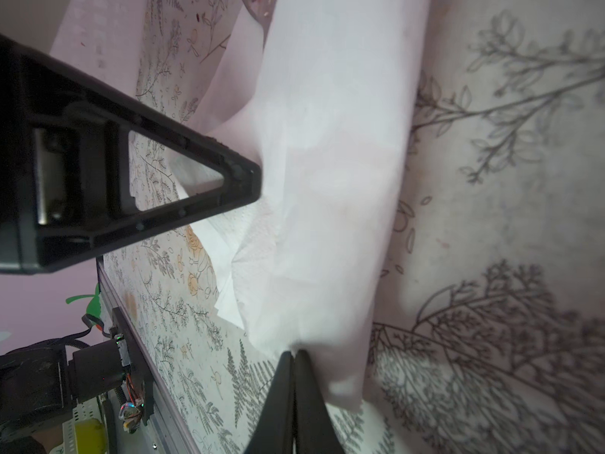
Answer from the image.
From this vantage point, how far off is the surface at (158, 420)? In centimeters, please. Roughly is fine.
31
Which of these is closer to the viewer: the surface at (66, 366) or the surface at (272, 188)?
surface at (272, 188)
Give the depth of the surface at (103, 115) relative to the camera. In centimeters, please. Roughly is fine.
8
